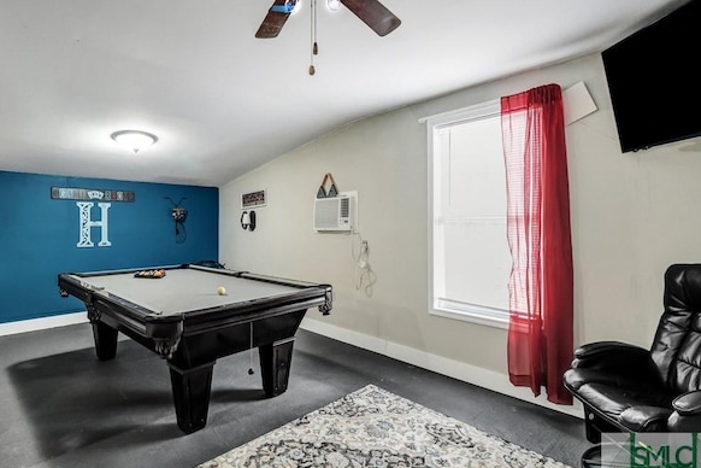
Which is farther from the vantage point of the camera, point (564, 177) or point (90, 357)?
point (90, 357)

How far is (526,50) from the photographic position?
2.49 metres

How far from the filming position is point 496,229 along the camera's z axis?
318 cm

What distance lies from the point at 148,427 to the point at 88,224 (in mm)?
3626

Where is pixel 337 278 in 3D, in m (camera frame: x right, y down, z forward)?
(-0.15, 0.51, 4.32)

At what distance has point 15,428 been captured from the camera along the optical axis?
2313 mm

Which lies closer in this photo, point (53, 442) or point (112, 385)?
point (53, 442)

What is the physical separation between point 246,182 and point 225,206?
759 millimetres

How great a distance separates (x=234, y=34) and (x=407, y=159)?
76.5 inches

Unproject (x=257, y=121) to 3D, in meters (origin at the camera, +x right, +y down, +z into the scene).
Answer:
(-0.94, -1.13, 3.65)

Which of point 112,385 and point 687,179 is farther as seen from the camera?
point 112,385

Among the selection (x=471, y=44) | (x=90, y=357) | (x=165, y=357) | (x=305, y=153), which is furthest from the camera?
(x=305, y=153)

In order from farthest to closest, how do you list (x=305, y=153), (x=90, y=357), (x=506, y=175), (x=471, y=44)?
1. (x=305, y=153)
2. (x=90, y=357)
3. (x=506, y=175)
4. (x=471, y=44)

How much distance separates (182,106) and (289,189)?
192 centimetres

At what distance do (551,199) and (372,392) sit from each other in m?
1.94

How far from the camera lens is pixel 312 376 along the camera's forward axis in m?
3.21

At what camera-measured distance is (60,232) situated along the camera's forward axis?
4654mm

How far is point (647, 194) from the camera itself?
2.35 m

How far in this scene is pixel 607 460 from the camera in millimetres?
2092

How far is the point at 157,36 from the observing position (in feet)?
7.15

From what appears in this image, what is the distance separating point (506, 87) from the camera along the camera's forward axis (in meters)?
2.95

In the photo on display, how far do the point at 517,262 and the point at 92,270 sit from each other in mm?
5185

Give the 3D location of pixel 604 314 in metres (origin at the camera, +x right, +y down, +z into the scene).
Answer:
(1.69, 0.53, 2.53)
